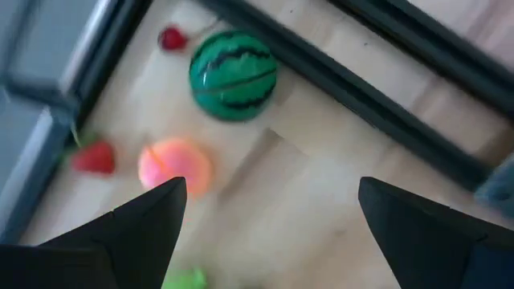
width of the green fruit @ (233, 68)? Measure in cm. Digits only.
5.5
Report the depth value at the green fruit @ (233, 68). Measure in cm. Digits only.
15.5
